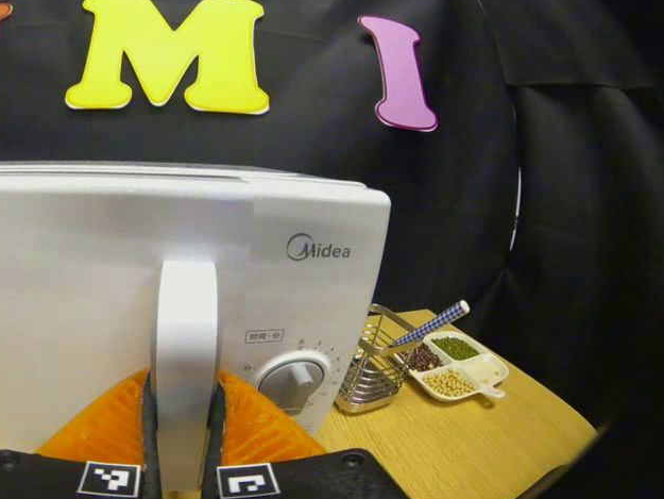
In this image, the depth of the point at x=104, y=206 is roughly 10.3 centimetres.
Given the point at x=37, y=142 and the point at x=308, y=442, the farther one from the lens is the point at x=37, y=142.
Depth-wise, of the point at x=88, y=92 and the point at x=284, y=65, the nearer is the point at x=88, y=92.
